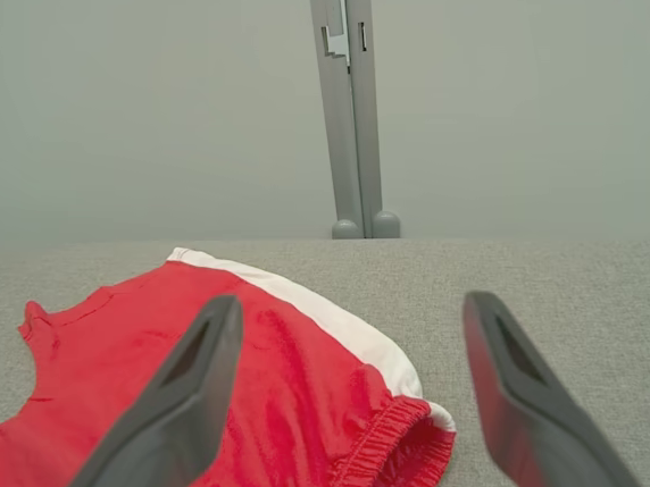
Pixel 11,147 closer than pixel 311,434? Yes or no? No
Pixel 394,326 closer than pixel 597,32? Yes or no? Yes
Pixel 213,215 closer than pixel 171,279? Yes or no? No
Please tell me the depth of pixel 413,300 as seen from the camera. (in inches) About 14.7 inches
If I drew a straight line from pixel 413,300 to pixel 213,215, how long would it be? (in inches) About 19.9 inches
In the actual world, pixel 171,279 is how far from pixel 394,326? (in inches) About 6.8 inches
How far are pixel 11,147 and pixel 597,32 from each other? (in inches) About 31.2 inches
